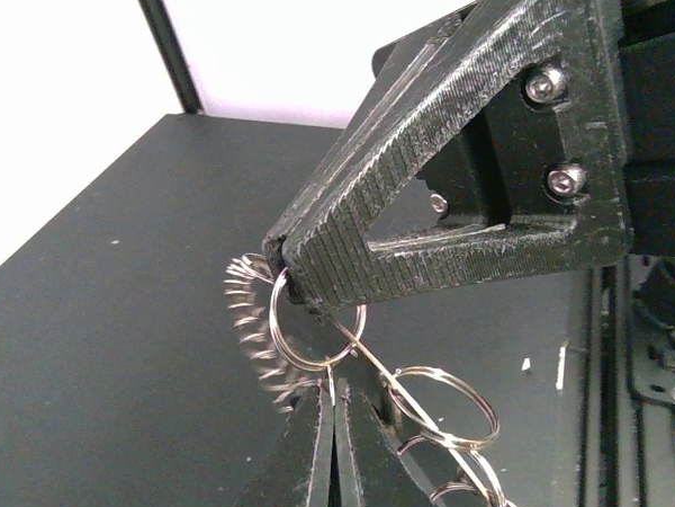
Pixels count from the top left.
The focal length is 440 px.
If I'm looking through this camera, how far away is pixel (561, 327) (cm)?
42.6 centimetres.
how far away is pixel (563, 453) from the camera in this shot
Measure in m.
0.352 metres.
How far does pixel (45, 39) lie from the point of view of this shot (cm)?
59.3 centimetres.
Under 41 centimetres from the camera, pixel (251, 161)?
No.
